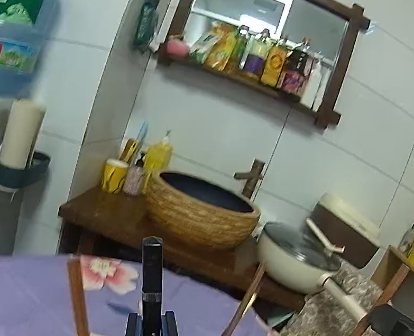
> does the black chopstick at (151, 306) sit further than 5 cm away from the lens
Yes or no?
yes
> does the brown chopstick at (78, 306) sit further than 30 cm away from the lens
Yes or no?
no
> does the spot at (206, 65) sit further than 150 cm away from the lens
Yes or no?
no
